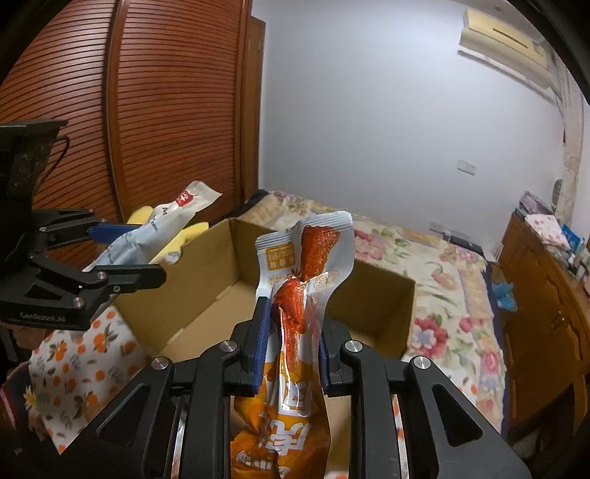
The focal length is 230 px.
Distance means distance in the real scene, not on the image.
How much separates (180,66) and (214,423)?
106.5cm

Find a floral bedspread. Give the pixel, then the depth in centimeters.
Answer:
[441, 280], 85.1 centimeters

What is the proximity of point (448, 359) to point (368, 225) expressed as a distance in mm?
852

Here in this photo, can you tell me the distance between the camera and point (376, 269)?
277mm

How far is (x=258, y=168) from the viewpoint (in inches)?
84.93

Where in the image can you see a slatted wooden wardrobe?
[155, 110]

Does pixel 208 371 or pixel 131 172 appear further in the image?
pixel 131 172

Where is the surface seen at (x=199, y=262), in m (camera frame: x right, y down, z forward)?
(-0.136, 0.028, 0.327)

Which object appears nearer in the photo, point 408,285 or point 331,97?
point 408,285

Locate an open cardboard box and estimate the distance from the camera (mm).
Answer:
(369, 306), 305 mm

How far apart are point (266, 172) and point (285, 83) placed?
3.181 feet

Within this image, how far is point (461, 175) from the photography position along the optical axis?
4.591ft

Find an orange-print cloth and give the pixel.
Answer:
(84,353)

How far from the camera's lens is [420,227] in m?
1.79

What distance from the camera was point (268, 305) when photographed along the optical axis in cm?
11.2

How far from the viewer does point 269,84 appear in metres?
1.79

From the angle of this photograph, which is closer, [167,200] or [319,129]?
[167,200]

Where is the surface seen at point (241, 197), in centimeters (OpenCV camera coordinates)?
(-29.4, -28.6, 135.5)

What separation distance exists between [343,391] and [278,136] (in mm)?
2261

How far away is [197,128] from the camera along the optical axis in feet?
2.87

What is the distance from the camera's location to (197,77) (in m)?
0.74
